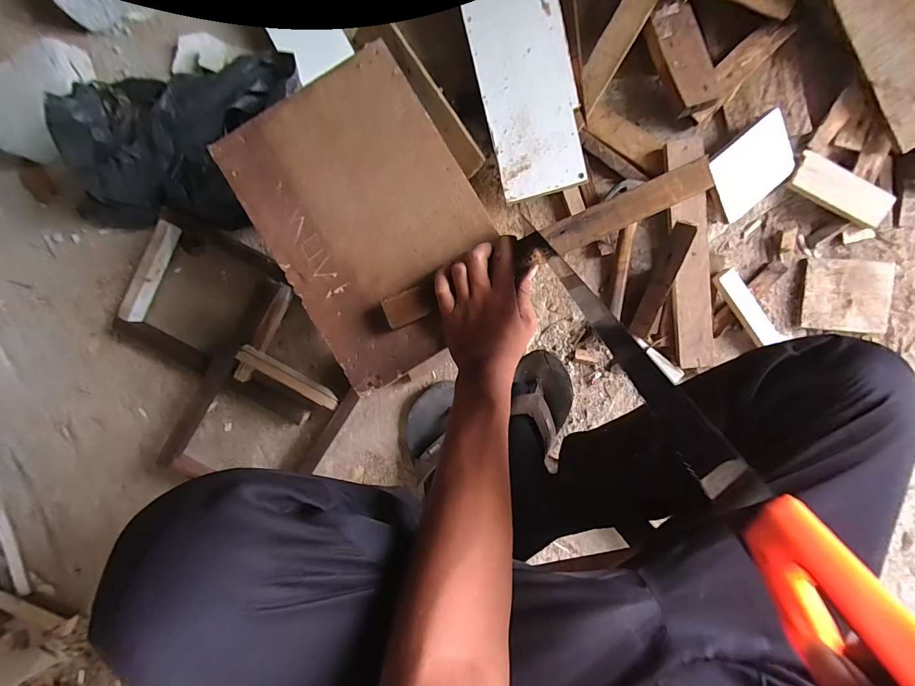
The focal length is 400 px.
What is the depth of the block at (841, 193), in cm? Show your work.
Edges: (796, 167), (887, 216)
True span: about 16.1 cm
Span in pixels = sqrt((887 - 796)^2 + (216 - 167)^2) = 103 px
Depth = focal length * true span / span in pixels = 400 * 16.1 / 103 = 62.5 cm
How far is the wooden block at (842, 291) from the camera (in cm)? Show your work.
Edges: (802, 297), (892, 297)
True span: about 14.9 cm
Span in pixels = 892 - 802 = 90 px
Depth = focal length * true span / span in pixels = 400 * 14.9 / 90 = 66.2 cm
